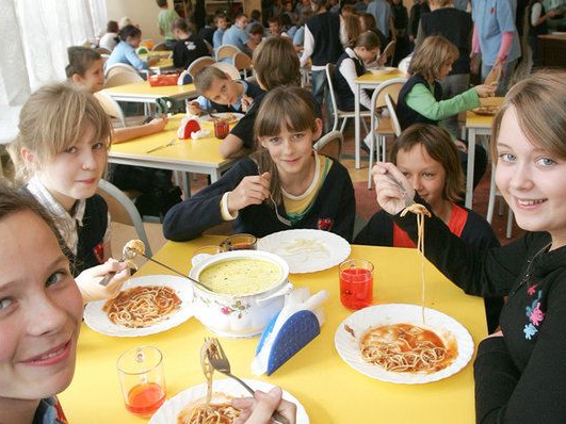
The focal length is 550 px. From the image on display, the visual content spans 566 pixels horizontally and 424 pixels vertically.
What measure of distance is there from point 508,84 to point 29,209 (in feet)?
19.3

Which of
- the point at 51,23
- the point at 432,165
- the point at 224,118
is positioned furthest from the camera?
the point at 51,23

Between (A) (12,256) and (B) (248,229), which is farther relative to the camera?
(B) (248,229)

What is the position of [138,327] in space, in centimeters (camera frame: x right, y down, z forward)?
(-35, 28, 134)

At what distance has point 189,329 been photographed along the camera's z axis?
1358 millimetres

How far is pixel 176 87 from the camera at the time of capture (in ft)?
17.0

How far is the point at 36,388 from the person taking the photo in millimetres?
838

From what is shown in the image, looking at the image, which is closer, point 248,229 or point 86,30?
point 248,229

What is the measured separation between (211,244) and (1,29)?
240 cm

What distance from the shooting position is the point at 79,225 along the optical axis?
6.42 feet

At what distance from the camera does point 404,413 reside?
40.7 inches

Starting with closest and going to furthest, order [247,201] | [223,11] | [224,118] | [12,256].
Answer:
[12,256], [247,201], [224,118], [223,11]

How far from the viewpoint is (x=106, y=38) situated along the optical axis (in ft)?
26.1

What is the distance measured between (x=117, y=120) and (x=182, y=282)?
318 cm

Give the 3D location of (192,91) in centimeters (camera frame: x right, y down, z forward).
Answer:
(-83, -110, 503)

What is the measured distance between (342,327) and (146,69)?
20.5 feet

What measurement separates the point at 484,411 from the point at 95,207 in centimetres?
153

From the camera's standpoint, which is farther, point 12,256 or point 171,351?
point 171,351

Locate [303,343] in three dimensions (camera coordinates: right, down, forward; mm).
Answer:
(46, 300, 1251)

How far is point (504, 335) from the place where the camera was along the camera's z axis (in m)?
1.20

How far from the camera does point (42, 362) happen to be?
836mm

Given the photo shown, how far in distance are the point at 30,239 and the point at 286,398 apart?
1.80 feet

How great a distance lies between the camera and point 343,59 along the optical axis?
5324 millimetres
